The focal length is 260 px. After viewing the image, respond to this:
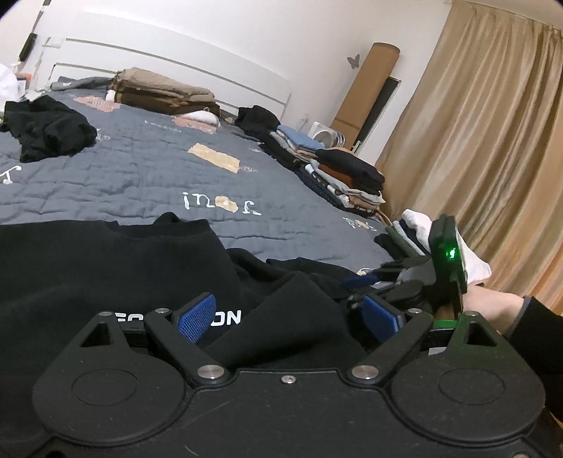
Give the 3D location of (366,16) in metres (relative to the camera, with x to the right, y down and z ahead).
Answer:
(0.709, -1.985, 1.701)

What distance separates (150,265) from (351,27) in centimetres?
247.2

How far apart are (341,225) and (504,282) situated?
1.120 m

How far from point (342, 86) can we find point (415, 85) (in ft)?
2.263

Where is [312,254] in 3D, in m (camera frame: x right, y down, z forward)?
(0.051, 0.045, 0.554)

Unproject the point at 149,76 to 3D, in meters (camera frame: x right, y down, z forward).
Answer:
(-0.740, -0.826, 1.061)

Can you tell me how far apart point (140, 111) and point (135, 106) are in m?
0.093

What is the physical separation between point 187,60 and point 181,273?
1.641 metres

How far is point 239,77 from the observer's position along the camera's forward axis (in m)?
1.566

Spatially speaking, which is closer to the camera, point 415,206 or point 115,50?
point 115,50

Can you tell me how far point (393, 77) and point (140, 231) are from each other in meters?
2.287

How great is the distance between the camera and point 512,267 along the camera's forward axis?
104.4 centimetres

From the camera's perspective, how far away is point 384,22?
1.782 m

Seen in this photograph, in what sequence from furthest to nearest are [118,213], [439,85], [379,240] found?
[439,85], [379,240], [118,213]

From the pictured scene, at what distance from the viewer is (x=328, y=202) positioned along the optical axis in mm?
998

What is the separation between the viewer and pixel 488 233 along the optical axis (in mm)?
1193

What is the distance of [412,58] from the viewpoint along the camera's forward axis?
5.422ft

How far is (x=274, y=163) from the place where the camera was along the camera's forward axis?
1.192m

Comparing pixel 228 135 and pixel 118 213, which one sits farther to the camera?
pixel 228 135

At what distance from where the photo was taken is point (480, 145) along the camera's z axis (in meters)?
1.234

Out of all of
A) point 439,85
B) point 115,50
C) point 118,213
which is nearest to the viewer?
point 118,213

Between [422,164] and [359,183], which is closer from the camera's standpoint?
[359,183]

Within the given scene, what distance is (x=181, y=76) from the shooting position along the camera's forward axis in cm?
134.5
